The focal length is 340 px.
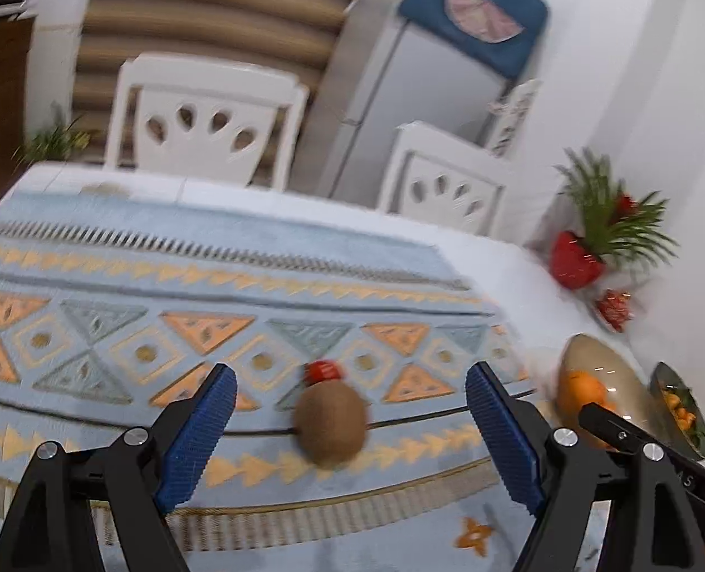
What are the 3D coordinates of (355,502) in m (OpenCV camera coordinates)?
(0.002, 0.161, 0.220)

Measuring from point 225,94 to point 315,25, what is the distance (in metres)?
1.15

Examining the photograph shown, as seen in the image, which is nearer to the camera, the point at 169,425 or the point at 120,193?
the point at 169,425

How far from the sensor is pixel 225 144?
1.907ft

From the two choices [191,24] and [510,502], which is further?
[191,24]

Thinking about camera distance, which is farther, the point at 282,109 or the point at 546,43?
the point at 546,43

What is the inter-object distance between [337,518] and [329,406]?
86mm

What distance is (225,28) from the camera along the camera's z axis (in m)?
1.17

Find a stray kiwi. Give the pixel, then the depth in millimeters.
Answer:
(331, 428), 222 millimeters

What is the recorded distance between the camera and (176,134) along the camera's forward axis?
53.1 cm

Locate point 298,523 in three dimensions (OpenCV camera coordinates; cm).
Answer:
(-3.7, 16.3, 19.3)

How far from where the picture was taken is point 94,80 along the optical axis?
1.08 meters

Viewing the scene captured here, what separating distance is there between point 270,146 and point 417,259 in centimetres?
137.5

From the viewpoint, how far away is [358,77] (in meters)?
0.98

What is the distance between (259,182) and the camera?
171.7 cm

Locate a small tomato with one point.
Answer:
(322, 371)

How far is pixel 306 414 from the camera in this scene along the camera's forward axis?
0.23 metres

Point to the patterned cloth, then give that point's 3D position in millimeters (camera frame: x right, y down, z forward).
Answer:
(137, 277), at (-205, -7, 283)

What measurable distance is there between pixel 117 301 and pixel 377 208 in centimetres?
54.8

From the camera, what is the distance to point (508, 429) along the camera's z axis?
7.8 cm
